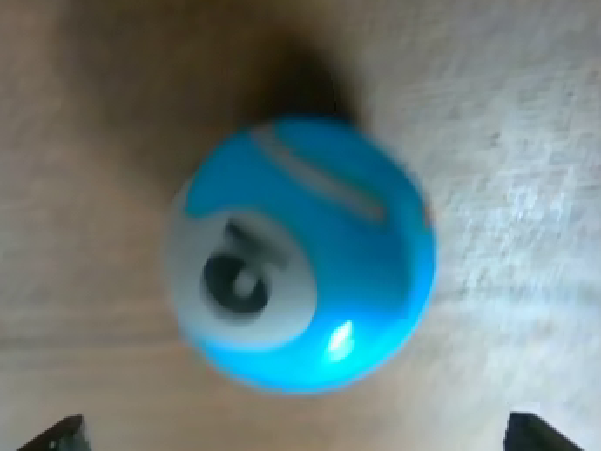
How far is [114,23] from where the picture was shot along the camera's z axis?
0.408 feet

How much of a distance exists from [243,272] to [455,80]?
7.3cm

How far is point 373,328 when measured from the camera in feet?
0.356

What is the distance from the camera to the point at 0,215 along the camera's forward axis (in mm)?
153

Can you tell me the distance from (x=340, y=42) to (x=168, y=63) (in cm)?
4.0

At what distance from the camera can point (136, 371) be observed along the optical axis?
196 mm

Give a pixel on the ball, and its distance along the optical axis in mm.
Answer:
(302,255), 102 mm

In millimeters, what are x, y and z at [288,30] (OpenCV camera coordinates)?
(-3, -44, 128)

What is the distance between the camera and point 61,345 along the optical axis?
18.6cm

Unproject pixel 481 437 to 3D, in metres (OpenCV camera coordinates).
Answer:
(0.074, 0.087, 0.231)

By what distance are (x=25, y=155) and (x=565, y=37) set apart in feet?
0.441

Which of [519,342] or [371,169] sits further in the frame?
[519,342]

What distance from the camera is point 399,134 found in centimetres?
14.5

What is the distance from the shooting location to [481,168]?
6.00 inches

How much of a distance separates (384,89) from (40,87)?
82mm

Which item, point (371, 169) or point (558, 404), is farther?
point (558, 404)

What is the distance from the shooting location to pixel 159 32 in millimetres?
126

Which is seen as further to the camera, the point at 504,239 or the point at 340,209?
the point at 504,239
